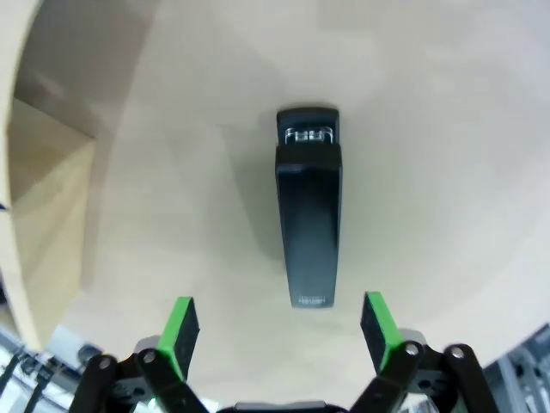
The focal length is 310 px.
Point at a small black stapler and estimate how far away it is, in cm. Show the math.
Location: (308, 215)
Opposite edges: (278, 206), (340, 206)
Apparent span = 340 − 278 = 62 px
Actual span ≈ 2.7 cm
Depth = focal length × actual span ÷ apparent span = 310 × 2.7 ÷ 62 = 13.5 cm
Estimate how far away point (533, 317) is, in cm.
23.2
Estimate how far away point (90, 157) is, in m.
0.18
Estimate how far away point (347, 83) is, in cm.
14.6
